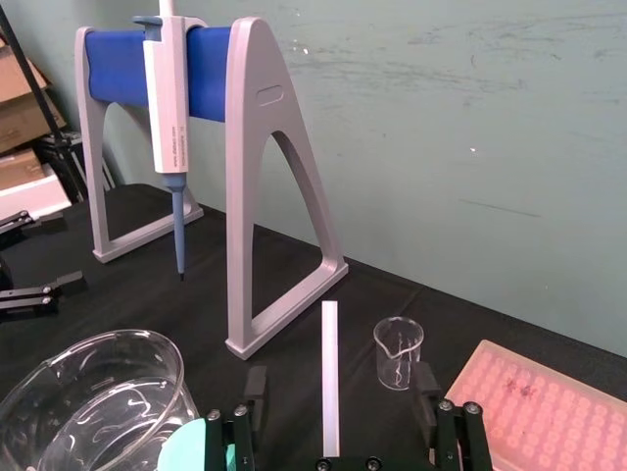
distance from camera to the rod seen at x=330, y=354? [inches] Digits only. -> 6.5
From the camera, how far is pixel x=409, y=168? [inches] Digits only. -> 26.6
What's the range from the camera to pixel x=540, y=368? [inches] Digits only. -> 10.4
Say the depth of pixel x=392, y=221. [inches] Digits only. -> 30.0
Depth of pixel x=494, y=275 from the viewer? [inches] Digits only. -> 26.5
